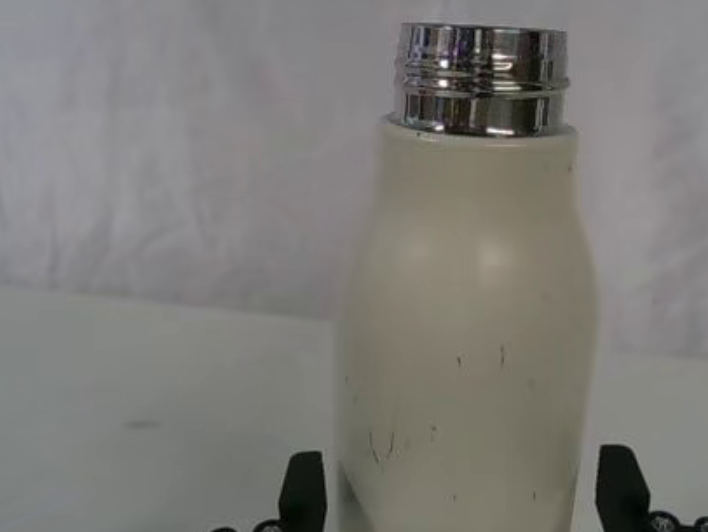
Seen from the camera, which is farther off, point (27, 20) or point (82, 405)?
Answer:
point (27, 20)
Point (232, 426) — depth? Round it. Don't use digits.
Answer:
forty-one centimetres
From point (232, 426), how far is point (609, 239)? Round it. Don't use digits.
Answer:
thirty-two centimetres
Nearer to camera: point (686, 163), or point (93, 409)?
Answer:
point (93, 409)
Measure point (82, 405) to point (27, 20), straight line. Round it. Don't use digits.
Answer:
thirty-five centimetres
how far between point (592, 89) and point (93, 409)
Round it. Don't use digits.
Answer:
forty centimetres
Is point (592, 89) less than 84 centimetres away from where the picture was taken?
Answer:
yes
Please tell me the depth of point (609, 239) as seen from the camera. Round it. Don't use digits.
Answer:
fifty-three centimetres
